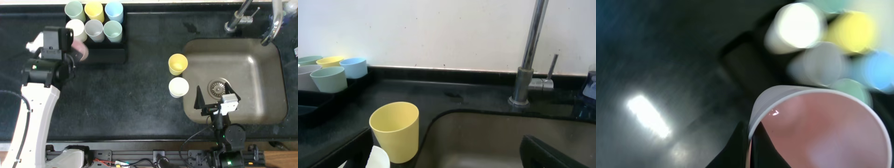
Q: Is the faucet at pixel (530, 51) on the left or right of the gripper as seen in the photo?
A: Right.
Q: In the approach direction, what's the distance between the fingertips and the faucet at pixel (530, 51)? (Unit: millimeters)
A: ~293 millimeters.
